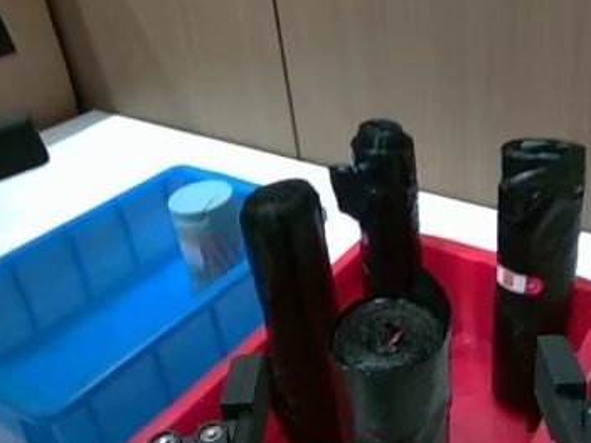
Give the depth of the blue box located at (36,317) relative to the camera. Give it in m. Approximately 0.535 metres.
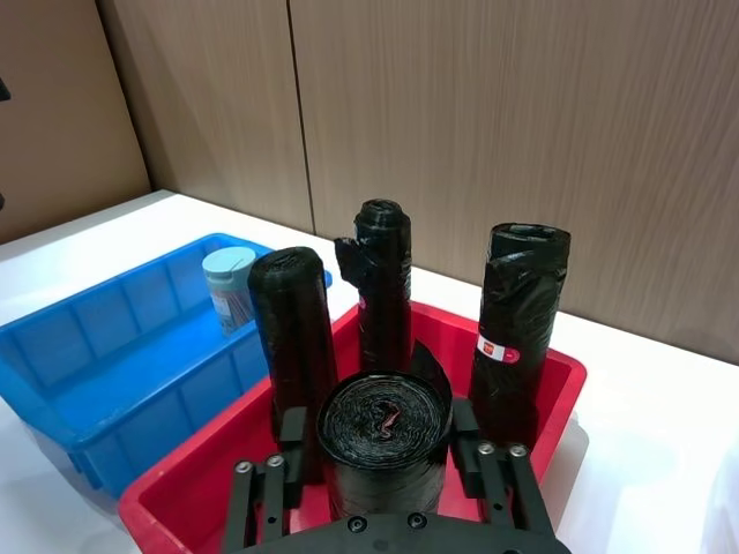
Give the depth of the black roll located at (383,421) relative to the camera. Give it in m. Approximately 0.153 metres.
